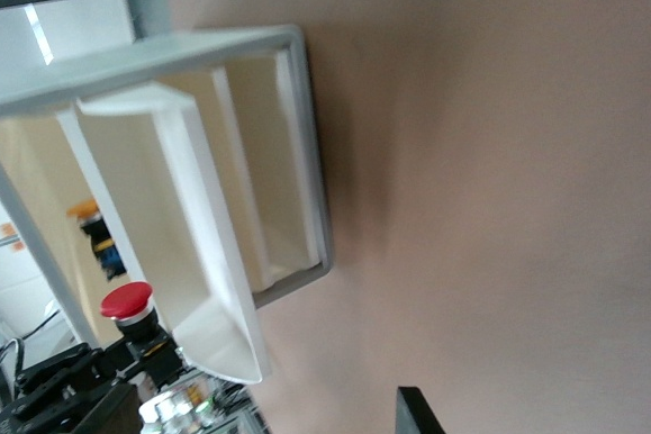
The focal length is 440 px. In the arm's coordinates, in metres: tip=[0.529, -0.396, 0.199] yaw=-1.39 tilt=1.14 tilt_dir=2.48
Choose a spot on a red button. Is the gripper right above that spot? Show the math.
Red button: pixel (126, 301)
Spot straight below the gripper: (581, 223)
Error right in the picture ≈ -0.215 m
Error up in the picture ≈ -0.132 m
Picture right, in the arm's axes = (cos(yaw), sin(yaw)) = (cos(-1.39), sin(-1.39)) = (0.180, -0.984)
Picture up, in the arm's axes = (-sin(yaw), cos(yaw)) = (0.984, 0.180)
Move = error right × picture right + error up × picture up = -0.215 × (0.180, -0.984) + (-0.132) × (0.984, 0.180) = (-0.169, 0.188) m
Target = tip + move = (0.529, -0.396) + (-0.169, 0.188) = (0.360, -0.208) m
Length of the move = √((-0.169)² + 0.188²) = 0.253 m
Lined up (within 0.02 m)? 0.253 ≥ 0.02, so no
